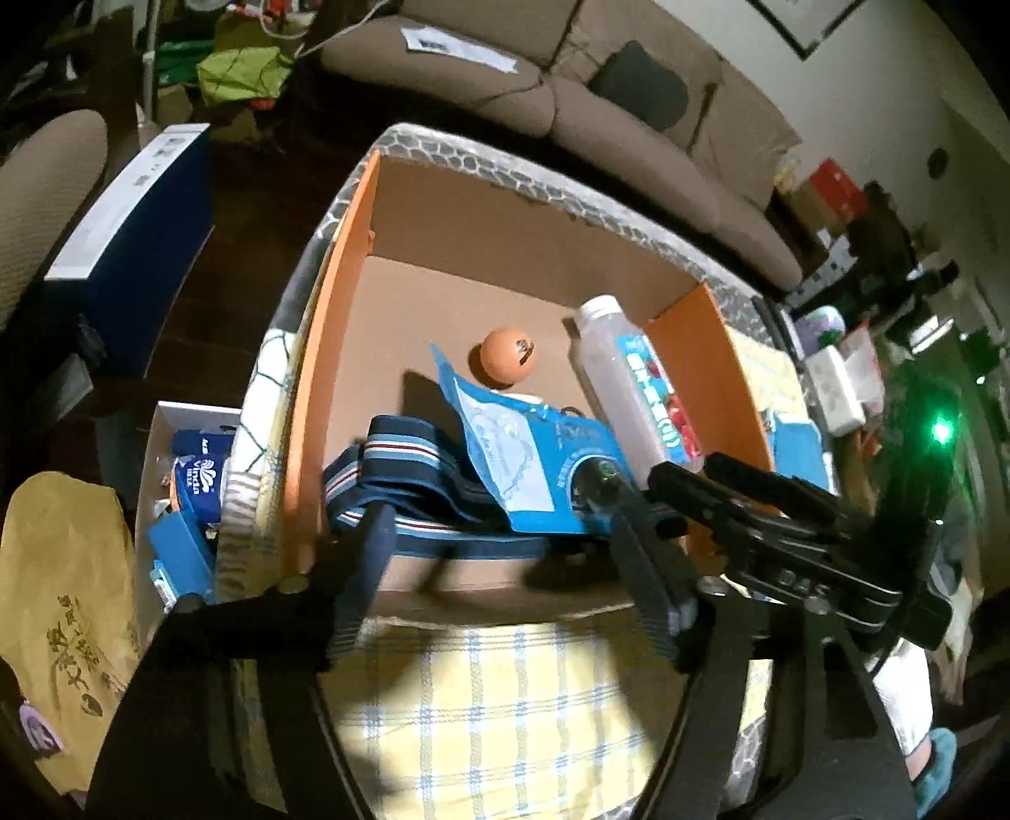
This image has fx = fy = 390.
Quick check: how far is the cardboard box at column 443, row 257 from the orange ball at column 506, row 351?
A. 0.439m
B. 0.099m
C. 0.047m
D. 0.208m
B. 0.099m
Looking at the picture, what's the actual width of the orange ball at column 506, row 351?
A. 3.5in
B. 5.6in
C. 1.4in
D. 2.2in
C. 1.4in
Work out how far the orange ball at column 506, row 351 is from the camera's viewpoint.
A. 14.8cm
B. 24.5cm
B. 24.5cm
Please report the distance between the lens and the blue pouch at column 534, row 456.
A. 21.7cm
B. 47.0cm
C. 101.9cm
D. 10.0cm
A. 21.7cm
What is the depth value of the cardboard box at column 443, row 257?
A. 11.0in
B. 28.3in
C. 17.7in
A. 11.0in
